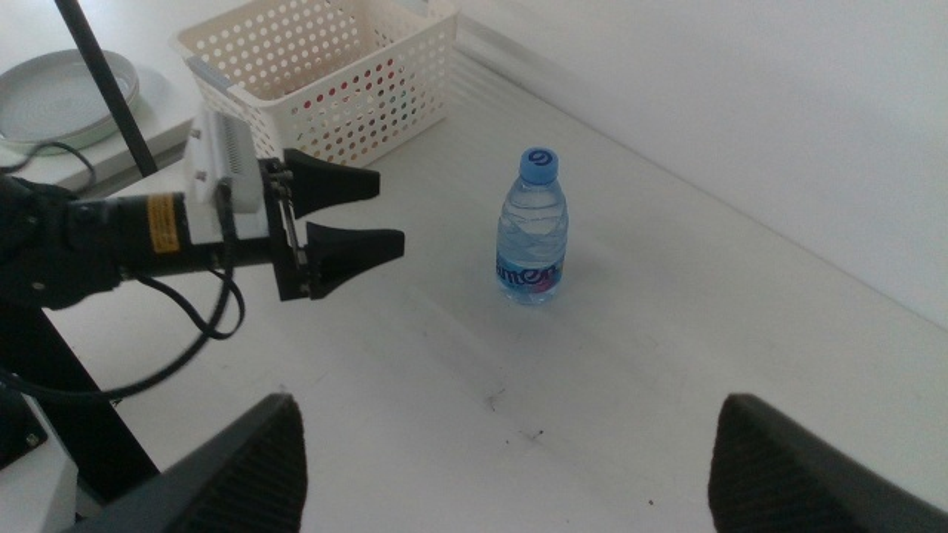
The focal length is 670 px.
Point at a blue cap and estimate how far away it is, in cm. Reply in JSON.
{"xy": [538, 160], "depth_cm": 55.8}
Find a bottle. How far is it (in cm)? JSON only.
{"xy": [535, 219], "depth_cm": 57.8}
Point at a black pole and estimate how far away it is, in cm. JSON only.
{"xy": [107, 76], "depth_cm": 67.8}
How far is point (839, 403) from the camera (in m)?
0.604
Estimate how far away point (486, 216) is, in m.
0.747
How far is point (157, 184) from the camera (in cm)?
78.2
